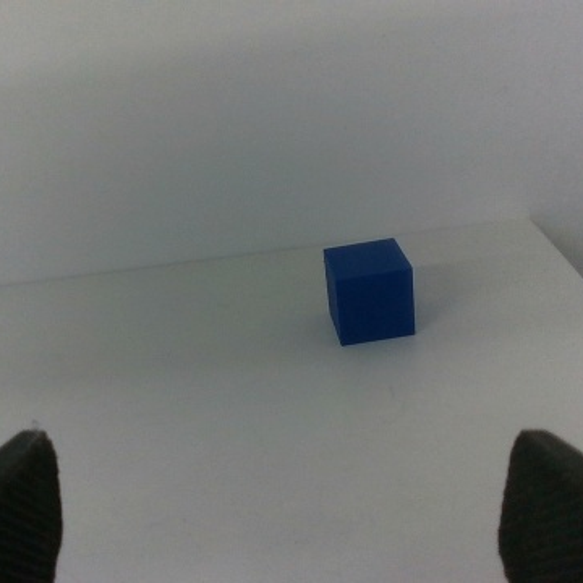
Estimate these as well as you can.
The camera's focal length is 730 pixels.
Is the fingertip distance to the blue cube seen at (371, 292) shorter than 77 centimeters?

yes

